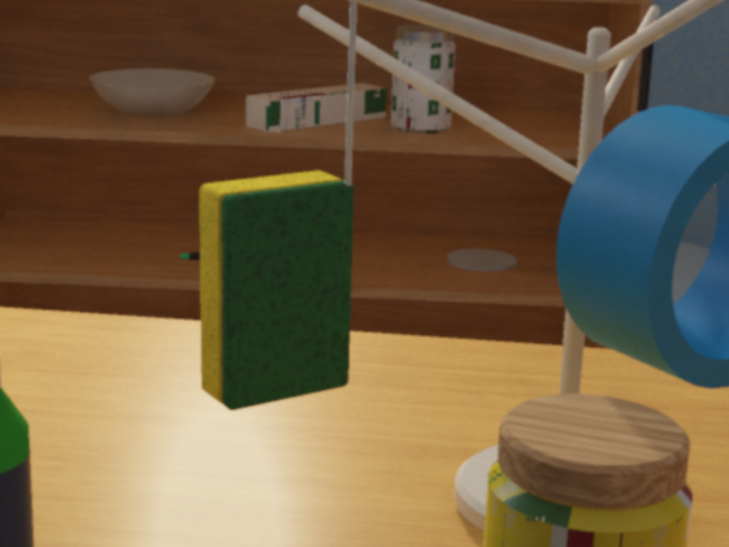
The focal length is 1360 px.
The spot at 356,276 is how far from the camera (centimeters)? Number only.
177.7

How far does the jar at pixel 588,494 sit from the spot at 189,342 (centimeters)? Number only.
51.1

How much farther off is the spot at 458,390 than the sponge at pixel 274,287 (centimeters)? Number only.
27.6

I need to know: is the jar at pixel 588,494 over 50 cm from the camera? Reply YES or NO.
NO.

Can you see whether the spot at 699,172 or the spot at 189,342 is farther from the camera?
spot at 189,342

